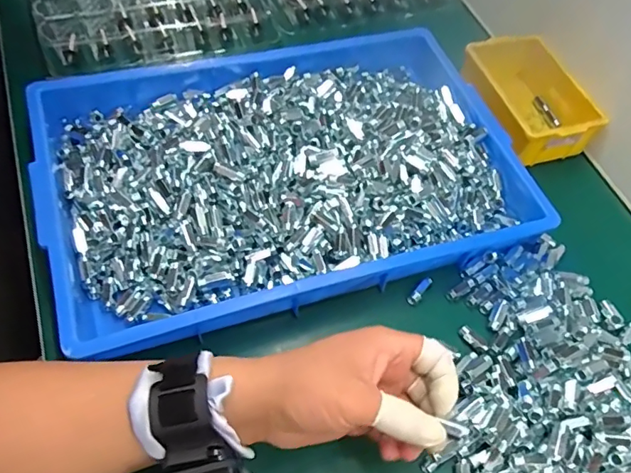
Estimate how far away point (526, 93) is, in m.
0.521
